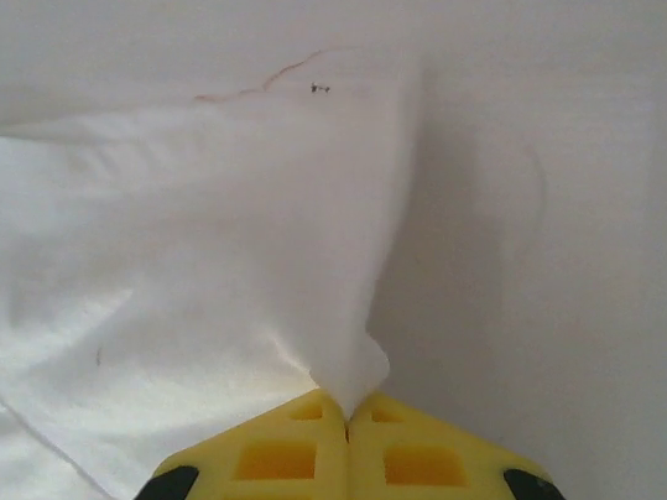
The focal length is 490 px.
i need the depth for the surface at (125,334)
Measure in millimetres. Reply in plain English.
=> The surface at (125,334) is at a depth of 181 mm.
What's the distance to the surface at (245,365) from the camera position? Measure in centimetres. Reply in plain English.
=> The camera is separated from the surface at (245,365) by 17.2 cm.
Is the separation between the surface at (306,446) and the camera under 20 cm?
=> yes
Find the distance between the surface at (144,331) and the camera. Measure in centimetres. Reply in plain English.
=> The estimated depth of the surface at (144,331) from the camera is 17.9 cm.
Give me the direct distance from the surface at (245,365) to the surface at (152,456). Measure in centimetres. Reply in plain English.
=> The vector from the surface at (245,365) to the surface at (152,456) has a length of 5.5 cm.
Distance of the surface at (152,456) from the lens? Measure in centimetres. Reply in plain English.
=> The distance from the camera to the surface at (152,456) is 18.6 cm.
